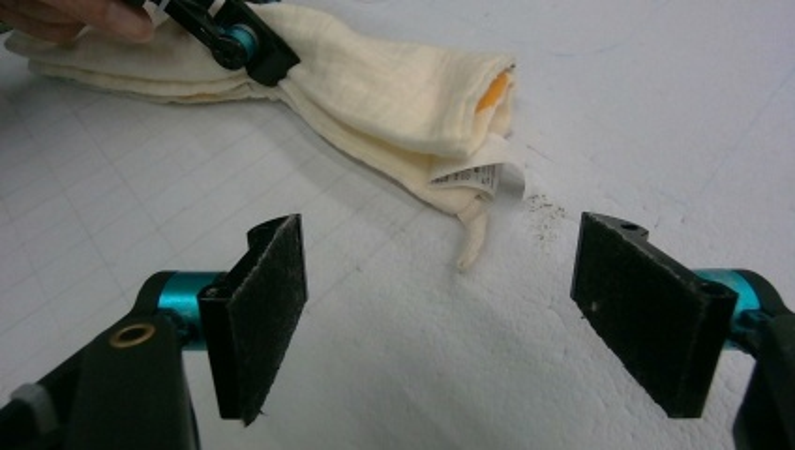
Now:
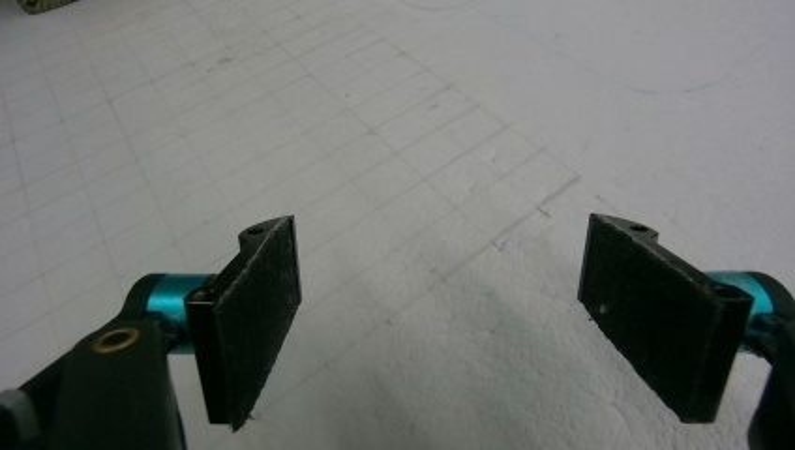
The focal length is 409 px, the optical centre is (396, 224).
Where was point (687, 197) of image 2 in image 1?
[602, 139]
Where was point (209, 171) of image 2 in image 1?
[184, 165]
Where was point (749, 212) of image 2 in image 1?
[651, 145]
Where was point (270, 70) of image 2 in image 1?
hidden
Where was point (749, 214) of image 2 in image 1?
[651, 147]
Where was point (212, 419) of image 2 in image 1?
on the gripper
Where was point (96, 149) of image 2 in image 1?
[72, 157]
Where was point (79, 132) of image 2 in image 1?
[53, 144]
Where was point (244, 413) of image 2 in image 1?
on the gripper
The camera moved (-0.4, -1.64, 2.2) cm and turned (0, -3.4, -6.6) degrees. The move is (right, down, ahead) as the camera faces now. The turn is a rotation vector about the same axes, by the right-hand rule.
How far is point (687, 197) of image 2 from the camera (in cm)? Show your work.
Same point in image 1: (602, 139)
Lens distortion: small
Without the rotation = (602, 139) rotated by (0, 3.4, 6.6) degrees = (642, 163)
Disparity in x = 642 - 687 = -45 px
Pixels from centre = 642 - 396 = 246 px
Depth = (focal length * move right - pixels from centre * move ahead) / disparity = (409 * (-0.4) - 246 * 2.2) / (-45) = (-163.6 - 541.2) / (-45) = -704.8 / (-45) = 15.7 cm
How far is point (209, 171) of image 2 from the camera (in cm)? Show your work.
Same point in image 1: (184, 165)
Lens distortion: small
Without the rotation = (184, 165) rotated by (0, 3.4, 6.6) degrees = (222, 145)
Disparity in y = 145 - 171 = -26 px
Pixels from centre = 145 - 224 = -79 px
Depth = (focal length * move down - pixels from centre * move ahead) / disparity = (409 * (-1.64) - (-79) * 2.2) / (-26) = (-670.76 - (-173.8)) / (-26) = -496.96 / (-26) = 19.1 cm
